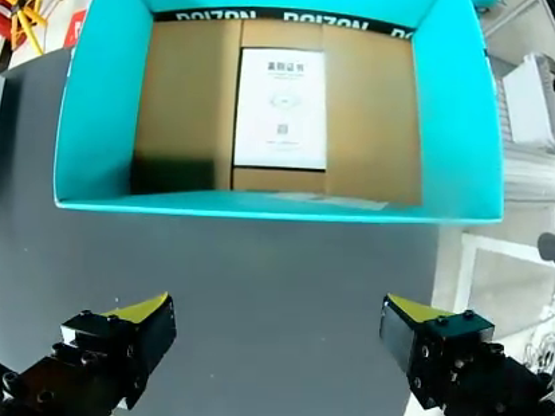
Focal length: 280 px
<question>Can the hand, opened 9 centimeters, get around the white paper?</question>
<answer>no</answer>
